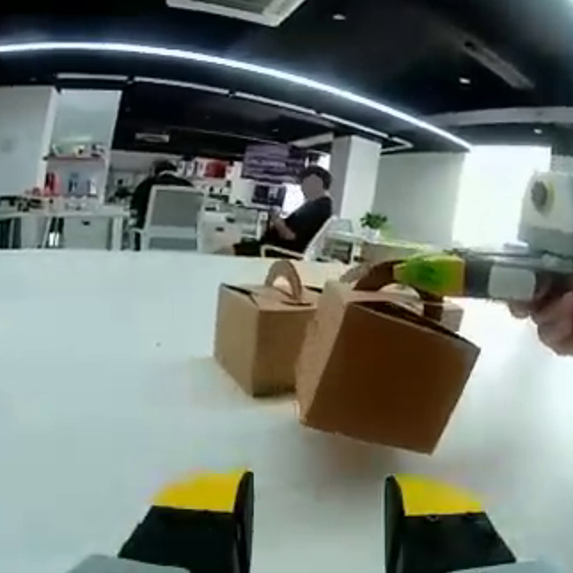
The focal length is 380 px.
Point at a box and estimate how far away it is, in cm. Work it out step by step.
Location: (382, 371)
Endpoints: (366, 441), (402, 304)
Apparent span = √((402 - 366)² + (441 - 304)²) = 142 px
Physical span ≈ 8.8 cm
Depth = focal length × physical span / apparent span = 380 × 8.8 / 142 = 23.5 cm
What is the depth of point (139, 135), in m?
4.92
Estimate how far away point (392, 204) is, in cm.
558.1
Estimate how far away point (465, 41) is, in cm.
241.6
